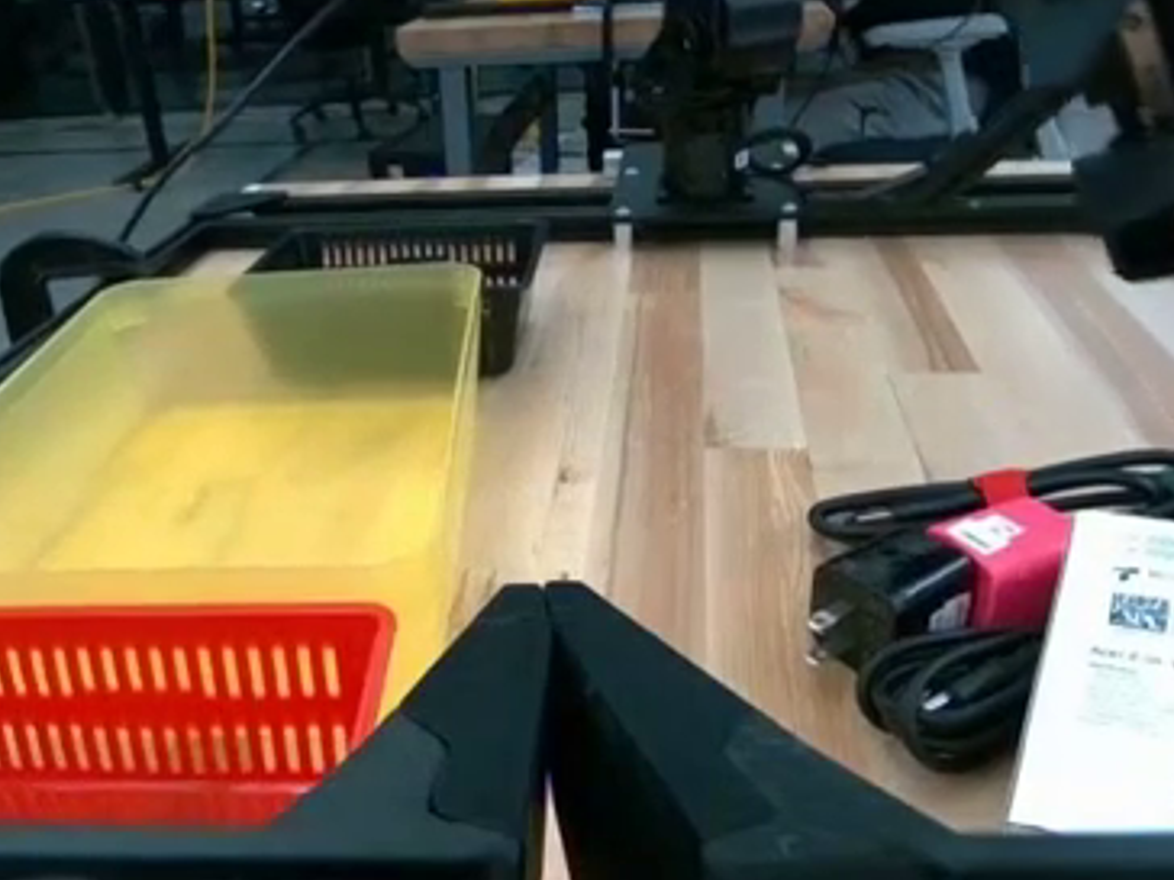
After a quarter turn to the right, which edge would the box at <217, 456> be closer to, the top or bottom? Top.
To move the black plug adapter at <891, 588> farther from the middle of the picture, which way would it have to go, right or left? Right.
